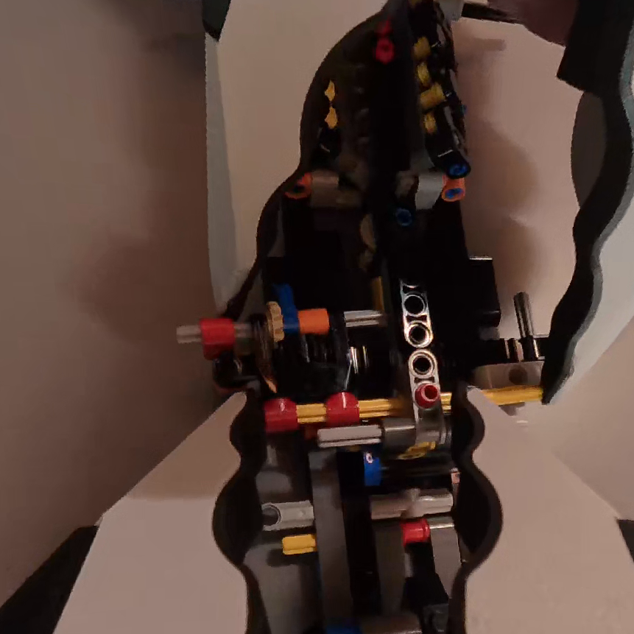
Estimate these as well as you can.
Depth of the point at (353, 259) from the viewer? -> Looking through the camera, the point at (353, 259) is about 182 mm away.
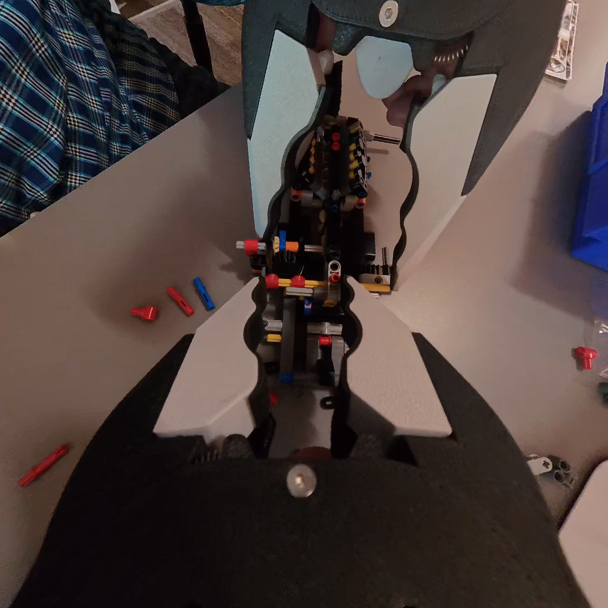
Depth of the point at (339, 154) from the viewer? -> Looking through the camera, the point at (339, 154) is about 173 mm away.
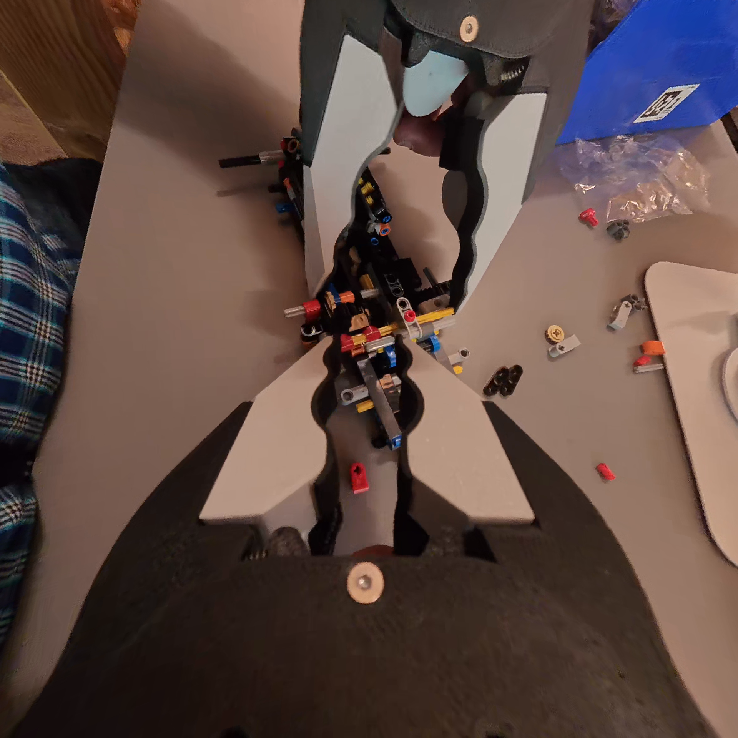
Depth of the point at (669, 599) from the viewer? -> Looking through the camera, the point at (669, 599) is about 181 mm away.
